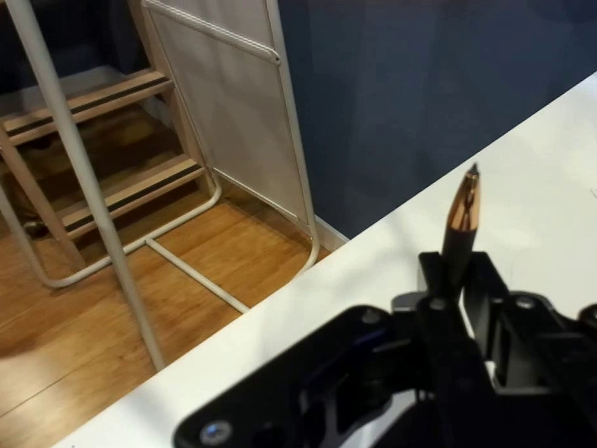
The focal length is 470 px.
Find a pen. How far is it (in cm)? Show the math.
Position in the image: (462, 211)
Endpoints: (446, 220), (477, 228)
Size in pixels = √((477 − 446)² + (228 − 220)²) = 32 px
Physical size ≈ 1.0 cm
Distance from the camera = focal length × physical size ÷ size in pixels = 470 × 1.0 ÷ 32 = 14.7 cm
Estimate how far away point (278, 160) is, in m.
1.066
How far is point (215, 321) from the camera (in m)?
1.133
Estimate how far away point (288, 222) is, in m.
1.394
